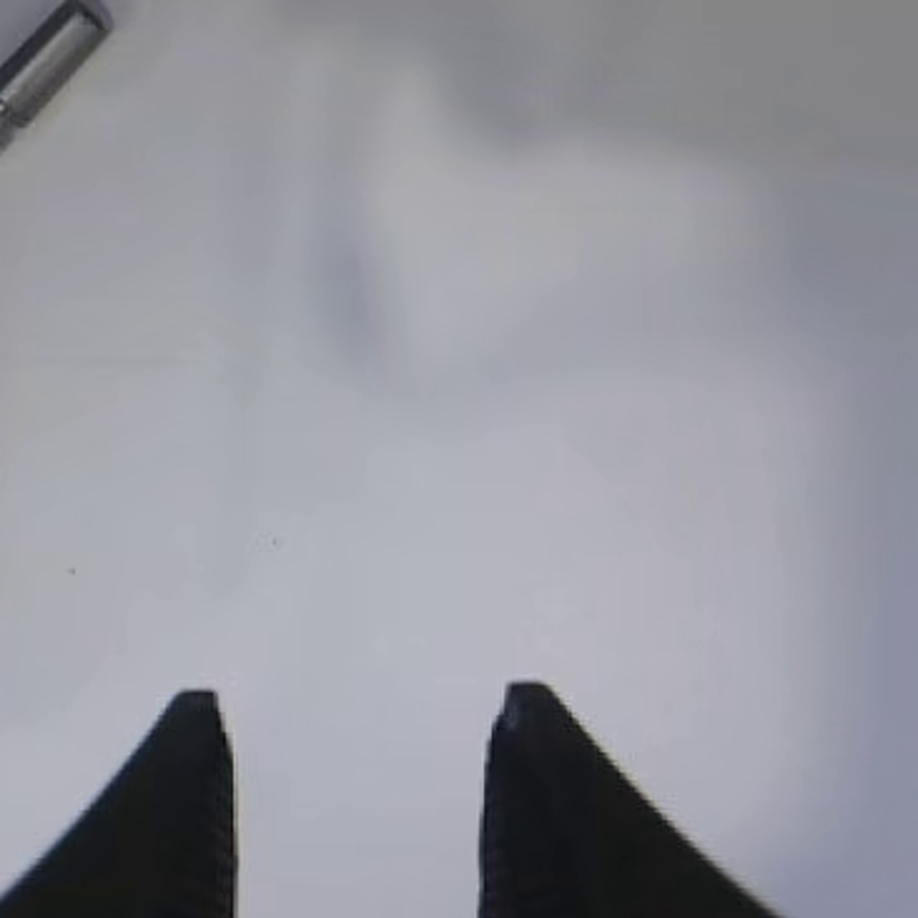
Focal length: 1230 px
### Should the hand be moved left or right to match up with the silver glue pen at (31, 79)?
Left

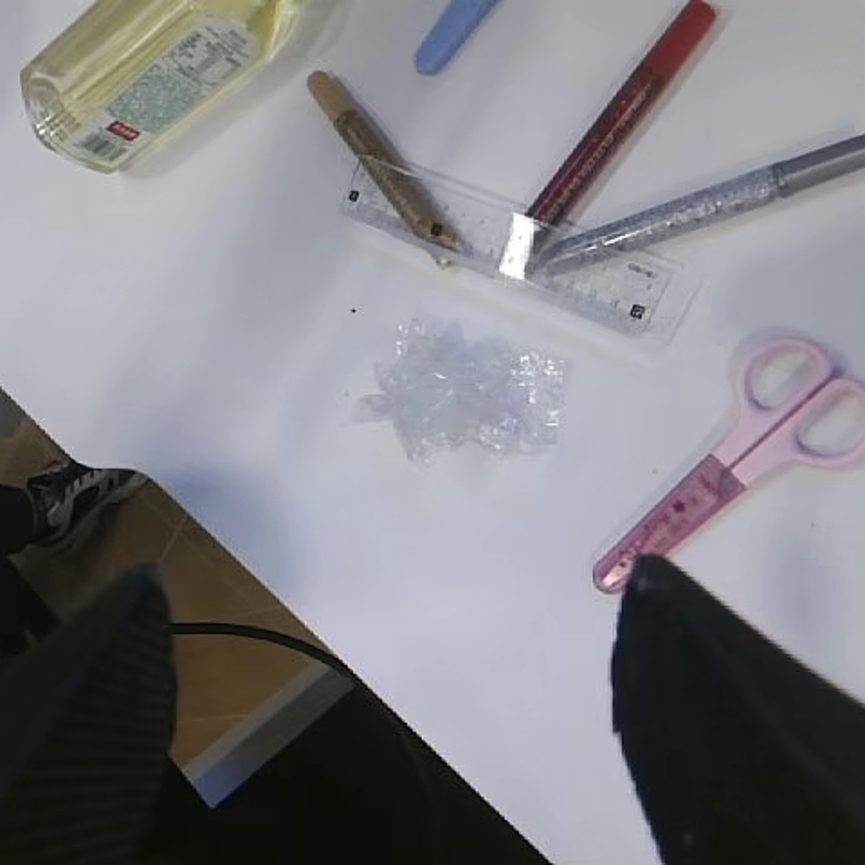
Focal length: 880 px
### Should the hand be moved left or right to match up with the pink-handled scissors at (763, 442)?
Right

